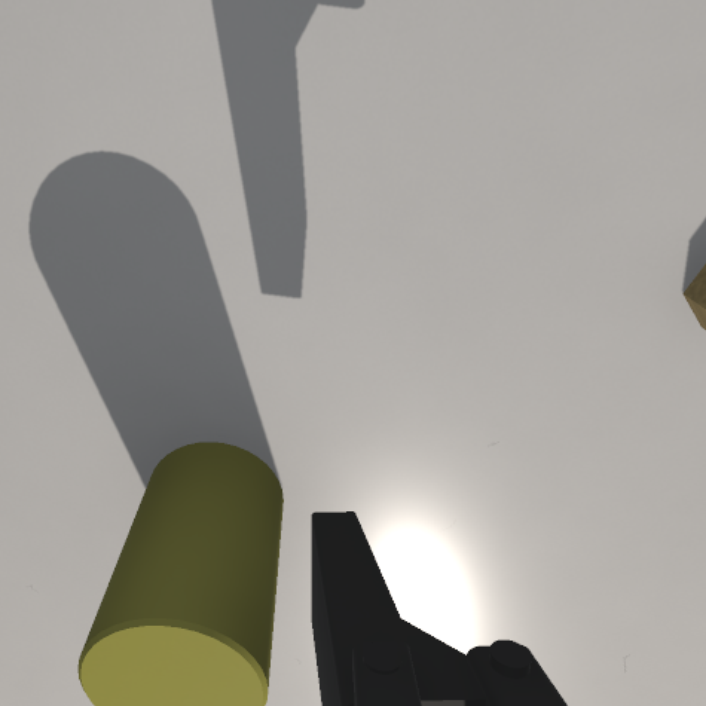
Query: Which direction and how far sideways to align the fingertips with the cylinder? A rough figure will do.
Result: 19 mm right
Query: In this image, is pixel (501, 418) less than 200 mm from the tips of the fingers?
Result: yep
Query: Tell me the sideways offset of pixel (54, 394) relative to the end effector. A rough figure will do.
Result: 18 mm left
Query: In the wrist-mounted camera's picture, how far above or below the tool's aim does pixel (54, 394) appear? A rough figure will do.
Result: 21 mm up
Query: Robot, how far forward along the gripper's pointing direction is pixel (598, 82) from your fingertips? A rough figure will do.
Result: roughly 16 mm
